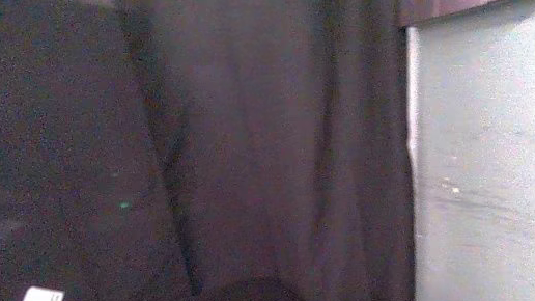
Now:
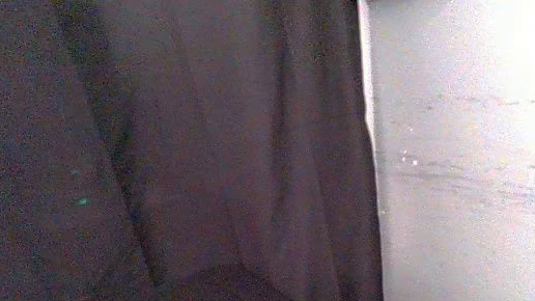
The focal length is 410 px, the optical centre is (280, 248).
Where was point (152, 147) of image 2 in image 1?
[201, 162]
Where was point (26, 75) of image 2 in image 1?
[92, 90]
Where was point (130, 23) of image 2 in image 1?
[189, 44]
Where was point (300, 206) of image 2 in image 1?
[338, 224]
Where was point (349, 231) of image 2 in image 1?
[385, 252]
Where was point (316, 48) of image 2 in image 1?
[365, 73]
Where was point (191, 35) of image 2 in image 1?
[245, 57]
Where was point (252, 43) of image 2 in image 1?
[303, 66]
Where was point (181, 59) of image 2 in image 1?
[235, 79]
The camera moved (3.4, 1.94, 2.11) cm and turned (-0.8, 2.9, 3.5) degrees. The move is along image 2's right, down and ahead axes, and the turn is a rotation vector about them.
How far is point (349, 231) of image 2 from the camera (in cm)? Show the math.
Match in image 1: (385, 252)
Lens distortion: small
Without the rotation = (385, 252) rotated by (0.8, -2.9, -3.5) degrees = (363, 241)
Shift in x = 363 - 349 = 14 px
Pixels from centre = 363 - 280 = 83 px
Depth = (focal length · move right - pixels from centre · move ahead) / shift = (410 · 3.4 - 83 · 2.11) / 14 = (1394 - 175.13) / 14 = 1218.87 / 14 = 87.1 cm
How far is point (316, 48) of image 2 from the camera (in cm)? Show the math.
Match in image 1: (365, 73)
Lens distortion: small
Without the rotation = (365, 73) rotated by (0.8, -2.9, -3.5) degrees = (333, 63)
Shift in x = 333 - 316 = 17 px
Pixels from centre = 333 - 280 = 53 px
Depth = (focal length · move right - pixels from centre · move ahead) / shift = (410 · 3.4 - 53 · 2.11) / 17 = (1394 - 111.83) / 17 = 1282.17 / 17 = 75.4 cm
